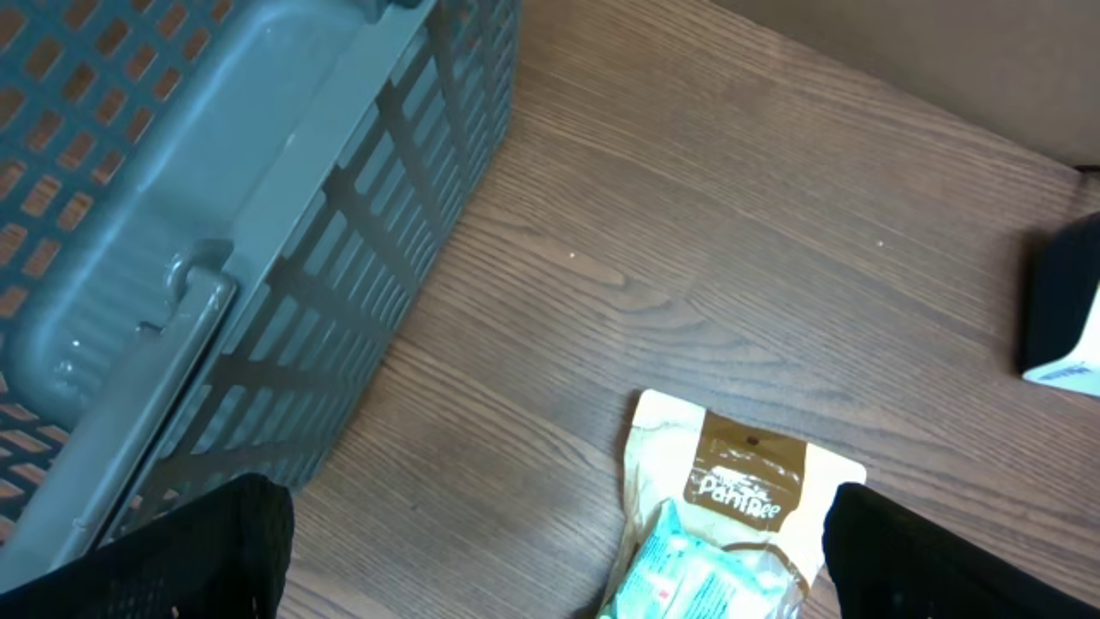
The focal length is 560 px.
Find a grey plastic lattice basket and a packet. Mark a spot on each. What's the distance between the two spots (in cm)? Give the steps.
Grey plastic lattice basket: pixel (250, 143), depth ≈ 42.0 cm
Packet: pixel (731, 484), depth ≈ 35.0 cm
Difference in the image plane ≈ 41.4 cm
Depth difference = 42.0 − 35.0 = 7.0 cm
Straight-line distance = √(difference in the image plane² + depth difference²) = √(41.4² + 7.0²) = 42.0 cm
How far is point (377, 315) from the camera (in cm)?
31.1
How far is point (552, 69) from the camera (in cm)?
46.2
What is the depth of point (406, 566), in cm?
38.0
